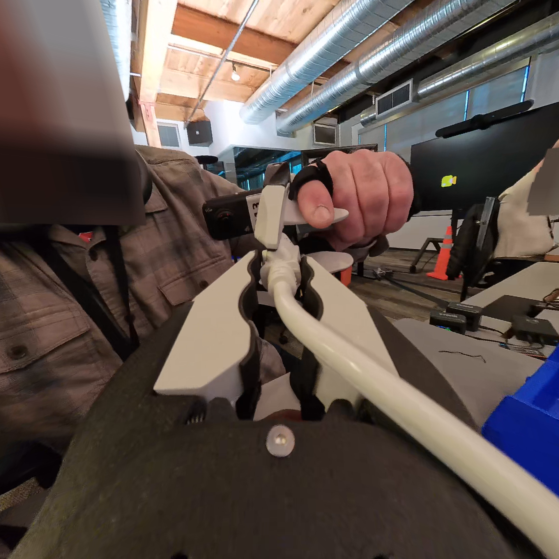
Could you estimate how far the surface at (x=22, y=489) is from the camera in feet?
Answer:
1ft.
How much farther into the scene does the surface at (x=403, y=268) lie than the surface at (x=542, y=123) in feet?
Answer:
5ft.
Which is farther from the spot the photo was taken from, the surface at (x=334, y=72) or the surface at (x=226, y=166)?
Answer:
The surface at (x=226, y=166).
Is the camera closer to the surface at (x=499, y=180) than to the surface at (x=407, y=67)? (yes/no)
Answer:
Yes.
